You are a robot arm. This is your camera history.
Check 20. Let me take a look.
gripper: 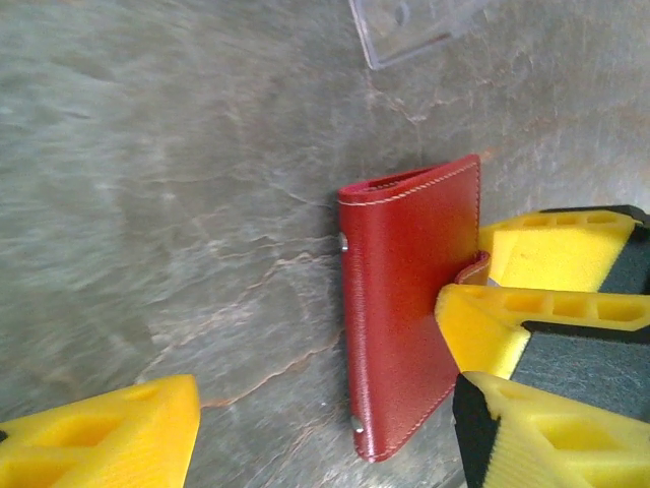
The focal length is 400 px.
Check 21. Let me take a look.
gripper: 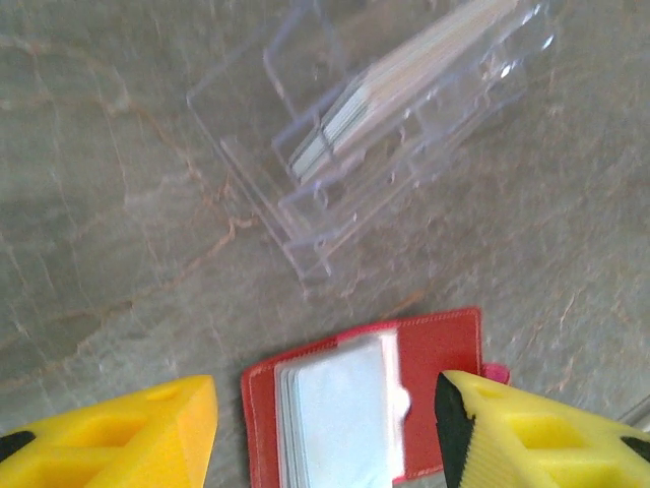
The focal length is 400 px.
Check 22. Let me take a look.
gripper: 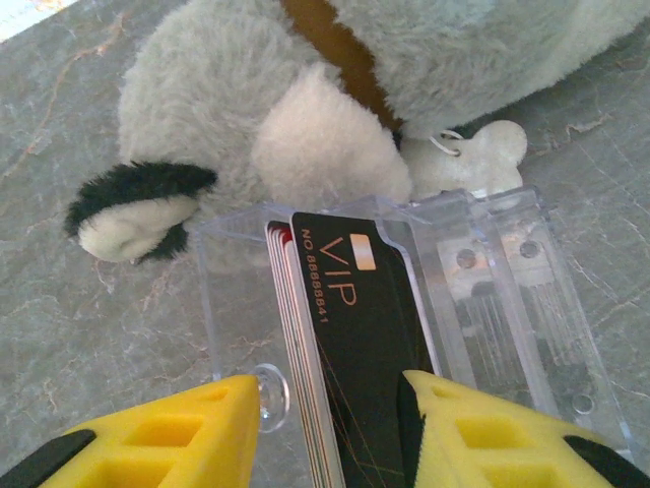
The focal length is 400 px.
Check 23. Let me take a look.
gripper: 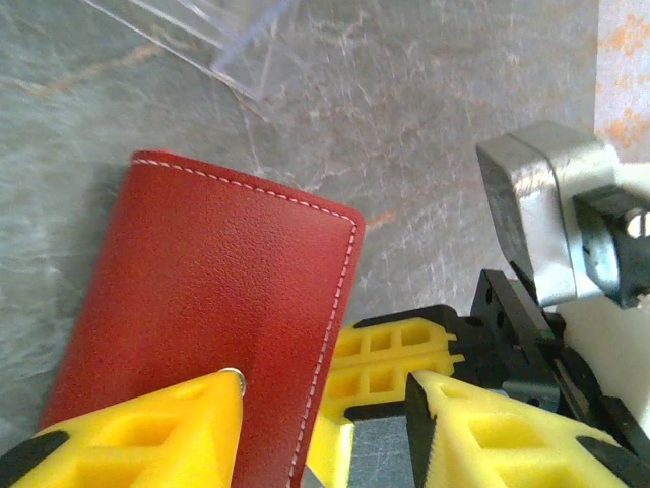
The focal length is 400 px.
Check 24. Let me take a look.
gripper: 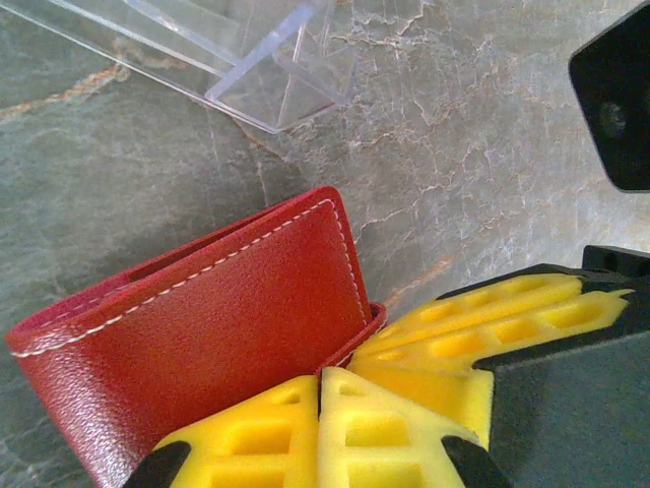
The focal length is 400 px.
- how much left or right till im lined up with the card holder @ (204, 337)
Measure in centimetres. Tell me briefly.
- 2.4 cm to the left or so.
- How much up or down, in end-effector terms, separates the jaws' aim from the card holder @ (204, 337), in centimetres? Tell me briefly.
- About 2.2 cm up.
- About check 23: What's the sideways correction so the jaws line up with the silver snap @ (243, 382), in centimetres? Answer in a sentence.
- It's 2.0 cm to the left.
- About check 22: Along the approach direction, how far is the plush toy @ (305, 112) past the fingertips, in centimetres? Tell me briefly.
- 5.3 cm more.
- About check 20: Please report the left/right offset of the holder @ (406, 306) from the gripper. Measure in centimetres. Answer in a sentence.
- It's 2.8 cm to the right.
